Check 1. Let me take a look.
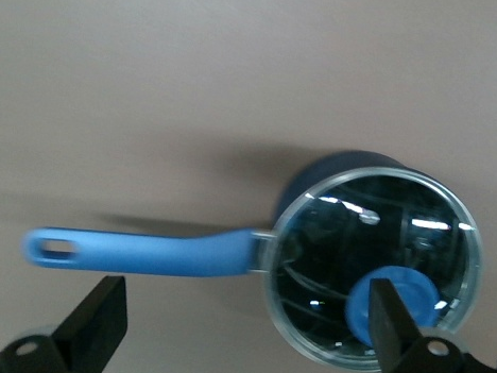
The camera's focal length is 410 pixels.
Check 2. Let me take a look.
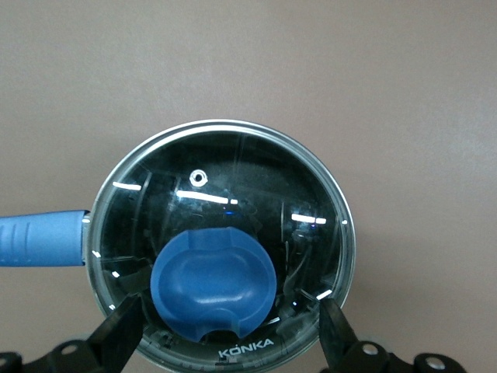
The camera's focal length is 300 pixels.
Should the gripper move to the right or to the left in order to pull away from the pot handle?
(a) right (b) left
(a)
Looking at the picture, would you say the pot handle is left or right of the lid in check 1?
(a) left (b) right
(a)
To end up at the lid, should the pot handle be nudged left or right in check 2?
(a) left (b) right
(b)
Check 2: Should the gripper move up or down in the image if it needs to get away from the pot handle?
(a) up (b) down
(b)
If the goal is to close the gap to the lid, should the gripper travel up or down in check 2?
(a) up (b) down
(a)
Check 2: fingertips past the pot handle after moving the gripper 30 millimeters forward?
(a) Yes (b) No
(a)
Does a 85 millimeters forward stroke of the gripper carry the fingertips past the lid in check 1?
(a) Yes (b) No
(b)
